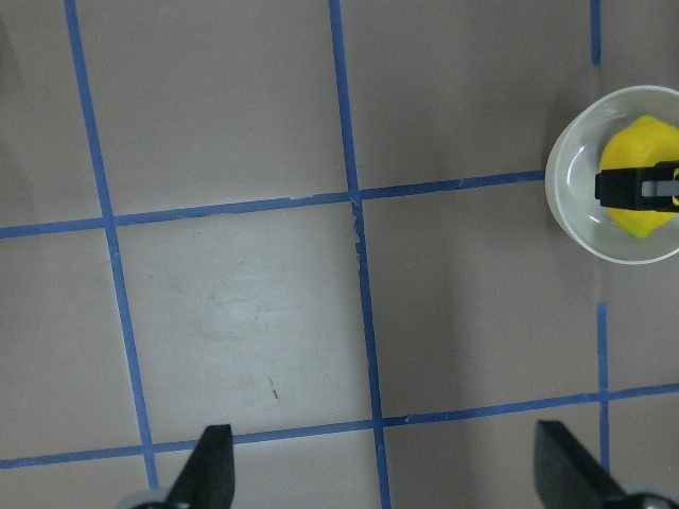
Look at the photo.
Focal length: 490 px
**Depth estimate for the lemon, please. (in cm)**
40.7 cm

**Distance, please: fingertips to the bowl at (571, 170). (in cm)**
40.2 cm

**You're looking through the wrist camera. How would you move to aim straight at the lemon? (in cm)**
right by 24.0 cm; up by 12.3 cm

